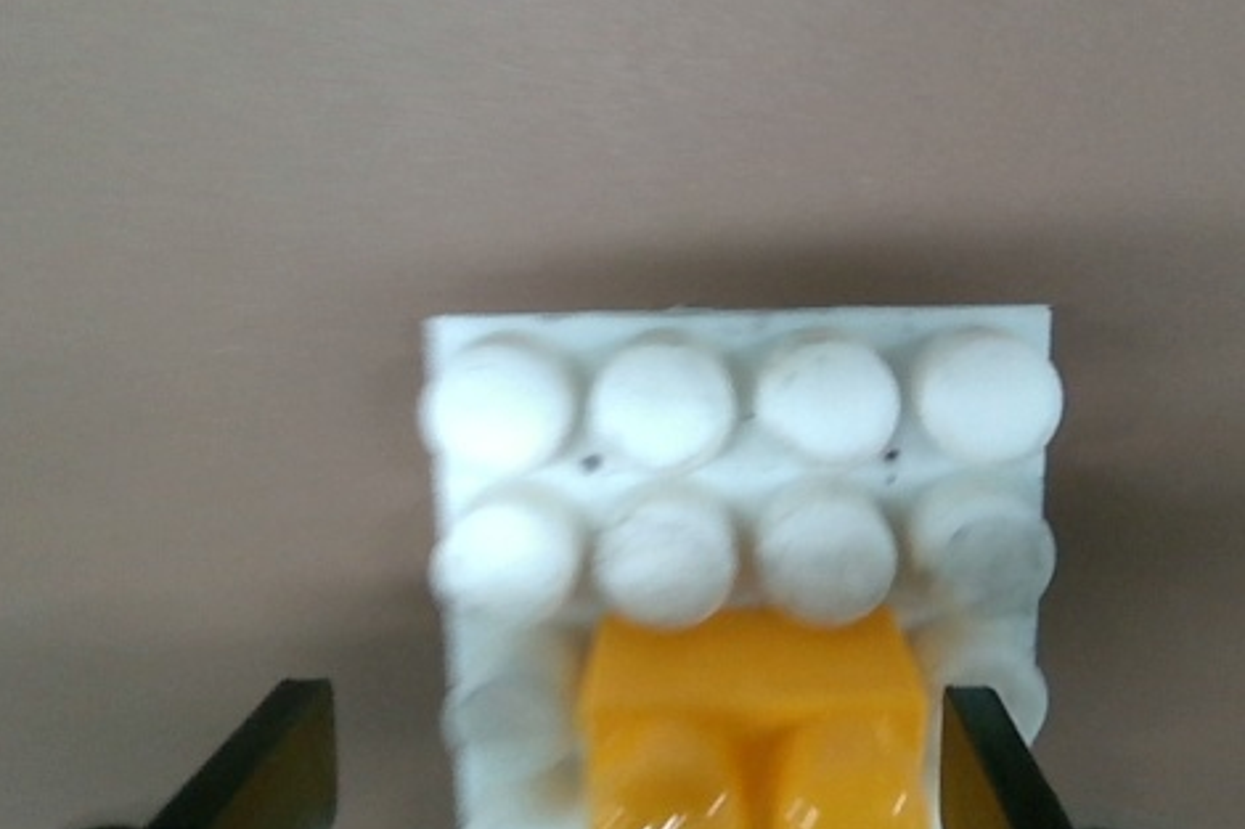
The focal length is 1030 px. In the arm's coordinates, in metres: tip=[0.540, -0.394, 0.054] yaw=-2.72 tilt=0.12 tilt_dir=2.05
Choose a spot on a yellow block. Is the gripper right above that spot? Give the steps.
Yellow block: pixel (743, 729)
Spot straight below the gripper: (654, 584)
Gap right in the image: about 0.017 m
Gap up in the image: about -0.016 m
Image right, in the arm's axes = (cos(yaw), sin(yaw)) = (cos(-2.72), sin(-2.72)) = (-0.912, -0.409)
Image up, in the arm's axes = (-sin(yaw), cos(yaw)) = (0.409, -0.912)
Move = gap right * image right + gap up * image up = 0.017 * (-0.912, -0.409) + (-0.016) * (0.409, -0.912) = (-0.022, 0.008) m
Goal = tip + move = (0.540, -0.394) + (-0.022, 0.008) = (0.518, -0.386) m
Length of the move = sqrt((-0.022)^2 + 0.008^2) = 0.023 m
Lined up (within 0.02 m)? 0.023 >= 0.02, so no
